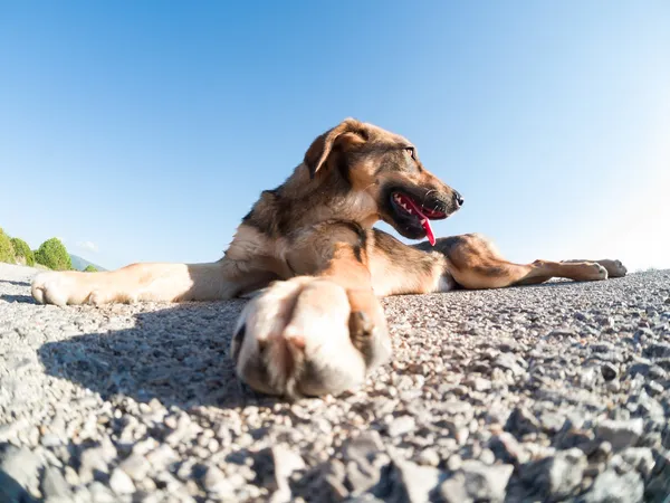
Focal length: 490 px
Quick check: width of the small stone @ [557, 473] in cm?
About 1.4 cm.

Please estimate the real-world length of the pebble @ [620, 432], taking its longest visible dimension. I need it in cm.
About 1.6 cm, I think.

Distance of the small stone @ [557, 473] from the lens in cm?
The depth is 15.1 cm.

